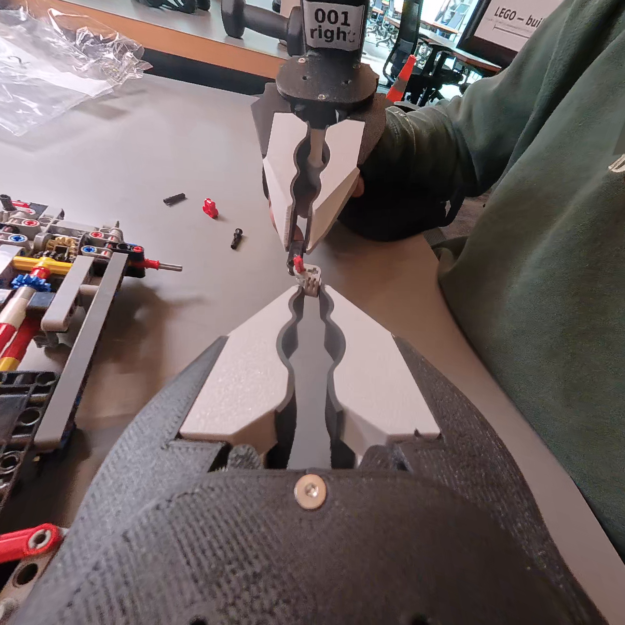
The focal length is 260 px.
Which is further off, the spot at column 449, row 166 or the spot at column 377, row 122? The spot at column 449, row 166.
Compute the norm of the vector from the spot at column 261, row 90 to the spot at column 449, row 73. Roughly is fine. 397 centimetres.
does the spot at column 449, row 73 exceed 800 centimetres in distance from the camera No.
